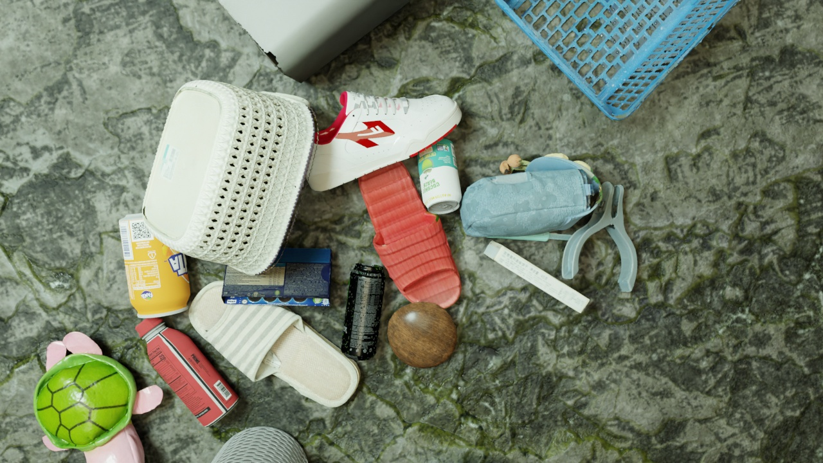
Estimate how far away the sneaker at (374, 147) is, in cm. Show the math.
Opposite edges: (308, 172), (461, 111)
Real size parallel to the image plane ≈ 22.7 cm
Size in pixels = sqrt((461 - 308)^2 + (172 - 111)^2) = 165 px
Focal length ≈ 590 px
Depth = focal length * real size / size in pixels = 590 * 22.7 / 165 = 81.2 cm
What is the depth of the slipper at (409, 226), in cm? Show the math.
Opposite edges: (392, 164), (443, 308)
Real size parallel to the image plane ≈ 22.2 cm
Size in pixels = sqrt((443 - 392)^2 + (308 - 164)^2) = 153 px
Depth = focal length * real size / size in pixels = 590 * 22.2 / 153 = 85.6 cm
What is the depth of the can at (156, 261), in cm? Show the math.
Opposite edges: (140, 213), (156, 317)
Real size parallel to the image plane ≈ 14.8 cm
Size in pixels = sqrt((156 - 140)^2 + (317 - 213)^2) = 105 px
Depth = focal length * real size / size in pixels = 590 * 14.8 / 105 = 83.2 cm
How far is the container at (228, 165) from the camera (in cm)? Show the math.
Opposite edges: (253, 90), (204, 260)
Real size parallel to the image plane ≈ 22.8 cm
Size in pixels = sqrt((253 - 204)^2 + (260 - 90)^2) = 177 px
Depth = focal length * real size / size in pixels = 590 * 22.8 / 177 = 76.0 cm
